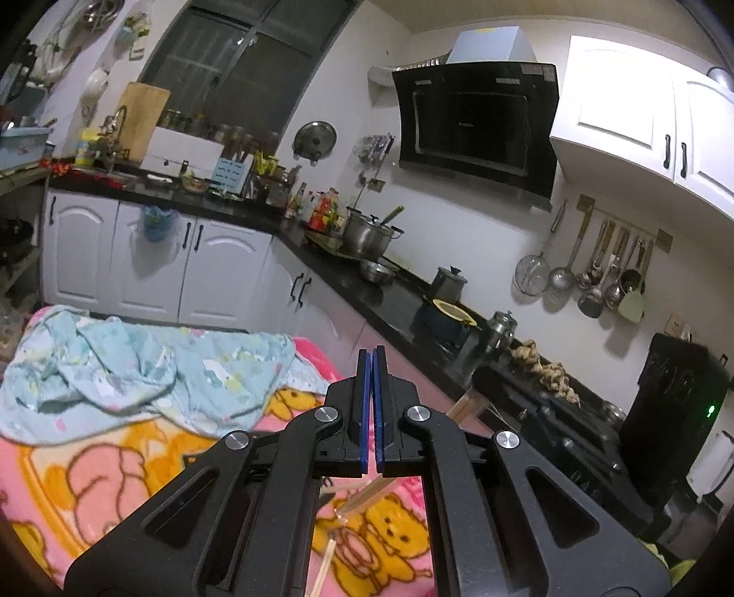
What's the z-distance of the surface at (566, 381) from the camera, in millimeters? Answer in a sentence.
The surface at (566, 381) is at a depth of 771 millimeters.

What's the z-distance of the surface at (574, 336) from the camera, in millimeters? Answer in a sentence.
The surface at (574, 336) is at a depth of 827 millimeters.

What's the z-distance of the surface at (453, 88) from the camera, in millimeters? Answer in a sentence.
The surface at (453, 88) is at a depth of 967 millimeters.

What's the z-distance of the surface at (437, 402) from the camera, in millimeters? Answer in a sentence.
The surface at (437, 402) is at a depth of 609 millimeters.

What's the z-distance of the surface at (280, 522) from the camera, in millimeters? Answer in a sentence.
The surface at (280, 522) is at a depth of 41 millimeters.

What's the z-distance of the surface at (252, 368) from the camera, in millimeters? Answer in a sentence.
The surface at (252, 368) is at a depth of 553 millimeters.

